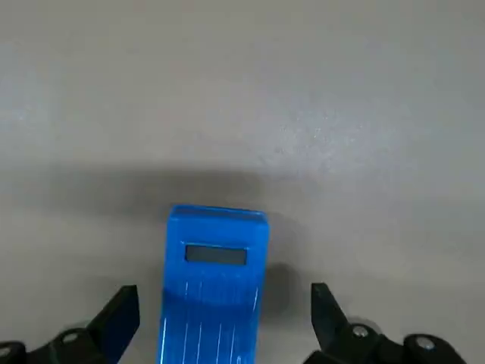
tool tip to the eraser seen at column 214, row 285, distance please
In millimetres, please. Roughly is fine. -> 11 mm.
